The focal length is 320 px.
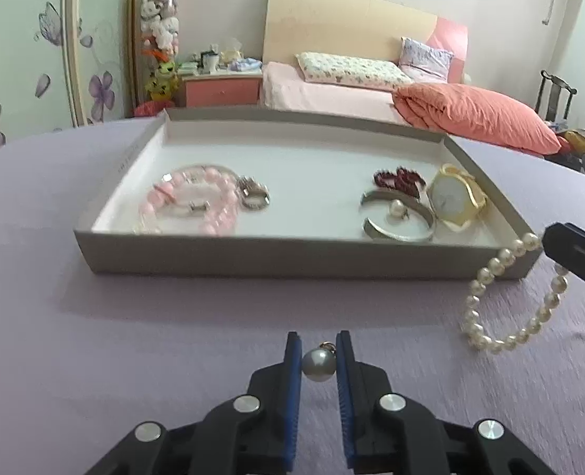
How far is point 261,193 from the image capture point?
25.4 centimetres

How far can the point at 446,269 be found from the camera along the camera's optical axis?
195mm

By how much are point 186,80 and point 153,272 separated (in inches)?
71.83

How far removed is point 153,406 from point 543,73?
2.90 metres

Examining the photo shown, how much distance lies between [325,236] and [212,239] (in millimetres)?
88

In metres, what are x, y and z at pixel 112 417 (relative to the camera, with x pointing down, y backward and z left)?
(0.083, -0.119, 0.089)

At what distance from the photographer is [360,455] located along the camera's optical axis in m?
0.06

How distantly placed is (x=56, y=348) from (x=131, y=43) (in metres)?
2.19

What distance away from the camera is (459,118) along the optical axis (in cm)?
105.4

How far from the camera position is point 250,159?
0.30 meters

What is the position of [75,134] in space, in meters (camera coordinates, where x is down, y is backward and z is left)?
(-0.148, -0.358, 0.304)

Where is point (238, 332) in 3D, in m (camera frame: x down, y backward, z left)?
(0.050, -0.165, 0.029)

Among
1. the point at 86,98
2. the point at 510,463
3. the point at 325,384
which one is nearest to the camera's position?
the point at 510,463

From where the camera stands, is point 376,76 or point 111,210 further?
point 376,76

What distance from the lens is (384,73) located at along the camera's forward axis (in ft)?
5.55

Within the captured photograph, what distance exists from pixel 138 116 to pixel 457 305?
6.371 feet

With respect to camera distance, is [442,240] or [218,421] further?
[442,240]

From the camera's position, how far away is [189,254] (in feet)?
0.58

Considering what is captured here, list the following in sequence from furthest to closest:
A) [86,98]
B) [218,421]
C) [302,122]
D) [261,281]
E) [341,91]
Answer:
[341,91] > [86,98] > [302,122] > [261,281] > [218,421]

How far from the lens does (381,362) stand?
15.7 cm

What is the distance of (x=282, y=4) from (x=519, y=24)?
6.573ft

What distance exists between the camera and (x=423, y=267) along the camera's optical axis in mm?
192

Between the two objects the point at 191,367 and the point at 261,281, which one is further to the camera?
the point at 261,281
